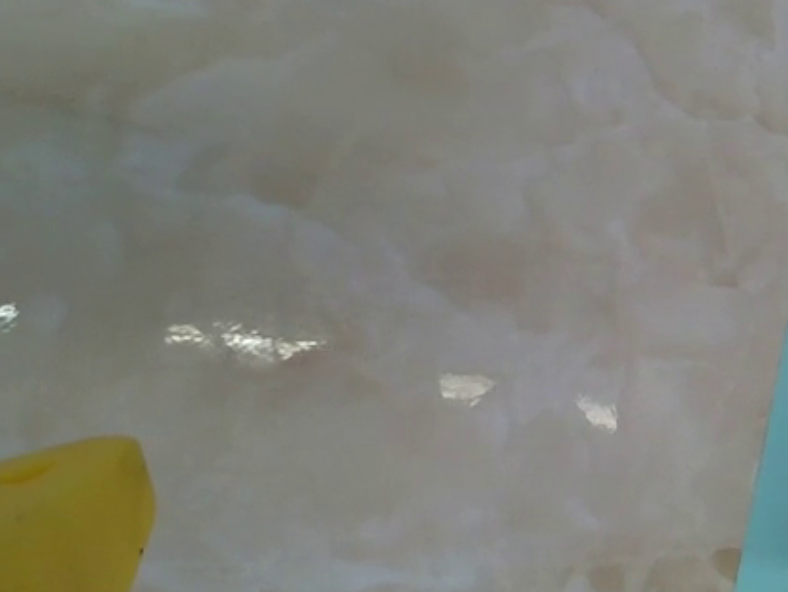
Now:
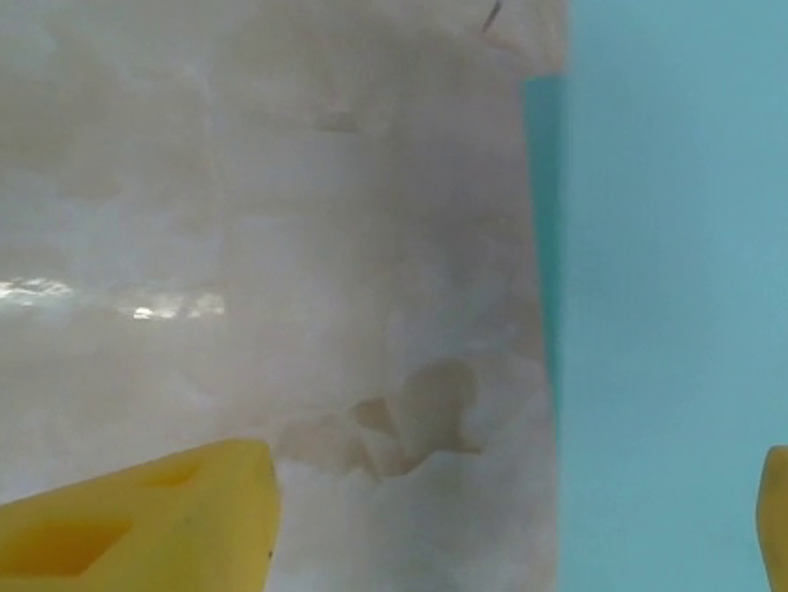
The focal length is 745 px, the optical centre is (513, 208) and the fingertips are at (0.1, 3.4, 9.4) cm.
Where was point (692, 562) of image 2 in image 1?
out of view
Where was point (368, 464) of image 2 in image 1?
out of view
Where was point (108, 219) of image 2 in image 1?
[546, 350]
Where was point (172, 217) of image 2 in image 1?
[589, 354]
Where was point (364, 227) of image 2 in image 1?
[738, 377]
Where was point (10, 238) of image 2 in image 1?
[480, 360]
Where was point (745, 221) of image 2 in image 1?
out of view
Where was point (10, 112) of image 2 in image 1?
[490, 258]
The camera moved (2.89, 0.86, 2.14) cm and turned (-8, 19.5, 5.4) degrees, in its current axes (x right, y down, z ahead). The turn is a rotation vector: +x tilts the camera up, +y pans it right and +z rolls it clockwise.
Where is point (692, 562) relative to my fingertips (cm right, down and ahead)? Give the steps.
In image 1: out of view, so can't triangulate
Depth by eye ≈ 13.9 cm
Right of the camera = (x - centre x) * depth / focal length = (692 - 513) * 13.9 / 745 = 3.3 cm
Down from the camera = (y - centre y) * depth / focal length = (562 - 208) * 13.9 / 745 = 6.6 cm
From the fingertips = (right, down, depth) - fingertips = (3.3, 6.6, 13.9) - (0.1, 3.4, 9.4) = (3.2, 3.2, 4.5) cm
Between the fingers? no
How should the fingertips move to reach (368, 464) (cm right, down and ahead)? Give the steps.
In image 1: out of view, so can't triangulate
Depth by eye ≈ 17.9 cm
Right of the camera = (x - centre x) * depth / focal length = (368 - 513) * 17.9 / 745 = -3.5 cm
Down from the camera = (y - centre y) * depth / focal length = (464 - 208) * 17.9 / 745 = 6.2 cm
From the fingertips = (right, down, depth) - fingertips = (-3.5, 6.2, 17.9) - (0.1, 3.4, 9.4) = (-3.6, 2.8, 8.5) cm
Between the fingers? no
